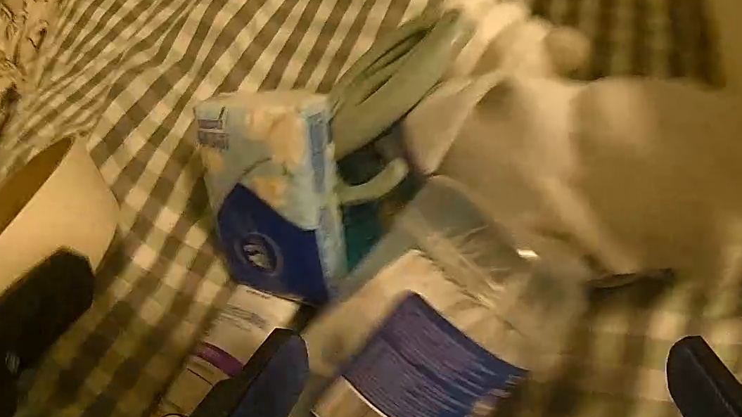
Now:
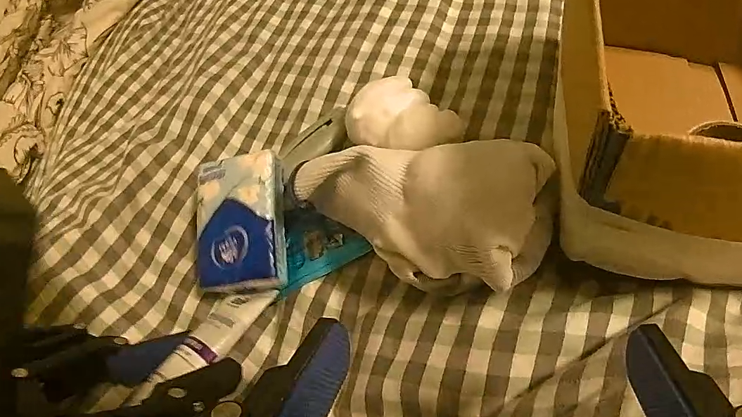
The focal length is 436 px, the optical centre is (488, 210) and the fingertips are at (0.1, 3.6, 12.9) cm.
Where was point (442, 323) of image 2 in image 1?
[594, 329]
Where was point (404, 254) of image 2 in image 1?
[574, 235]
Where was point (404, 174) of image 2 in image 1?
[569, 117]
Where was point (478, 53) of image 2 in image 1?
out of view
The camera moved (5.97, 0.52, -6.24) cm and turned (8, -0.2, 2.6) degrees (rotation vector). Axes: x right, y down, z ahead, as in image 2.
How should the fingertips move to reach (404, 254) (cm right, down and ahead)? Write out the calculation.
Match in image 1: (574, 235)
Lens distortion: small
With the camera's turn undone = (574, 235) rotated by (-8, 0.2, -2.6) degrees = (580, 293)
Shift in x = 580 - 404 = 176 px
Pixels from centre = 580 - 488 = 92 px
Depth = (focal length * move right - pixels from centre * move ahead) / shift = (436 * 5.97 - 92 * (-6.24)) / 176 = (2602.92 - (-574.08)) / 176 = 3177 / 176 = 18.1 cm
Right of the camera = (x - centre x) * depth / focal length = (404 - 488) * 18.1 / 436 = -3.5 cm
Down from the camera = (y - centre y) * depth / focal length = (254 - 210) * 18.1 / 436 = 1.8 cm
From the fingertips = (right, down, depth) - fingertips = (-3.5, 1.8, 18.1) - (0.1, 3.6, 12.9) = (-3.6, -1.8, 5.2) cm
Would the fingertips close on that exact spot? no
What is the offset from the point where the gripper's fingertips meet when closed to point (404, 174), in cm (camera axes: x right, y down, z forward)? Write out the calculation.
Match in image 1: (569, 117)
Lens distortion: small
With the camera's turn undone = (569, 117) rotated by (-8, 0.2, -2.6) degrees = (566, 176)
Shift in x = 566 - 404 = 162 px
Pixels from centre = 566 - 488 = 78 px
Depth = (focal length * move right - pixels from centre * move ahead) / shift = (436 * 5.97 - 78 * (-6.24)) / 162 = (2602.92 - (-486.72)) / 162 = 3089.64 / 162 = 19.1 cm
Right of the camera = (x - centre x) * depth / focal length = (404 - 488) * 19.1 / 436 = -3.7 cm
Down from the camera = (y - centre y) * depth / focal length = (174 - 210) * 19.1 / 436 = -1.6 cm
From the fingertips = (right, down, depth) - fingertips = (-3.7, -1.6, 19.1) - (0.1, 3.6, 12.9) = (-3.8, -5.2, 6.2) cm
Would the fingertips close on that exact spot? no
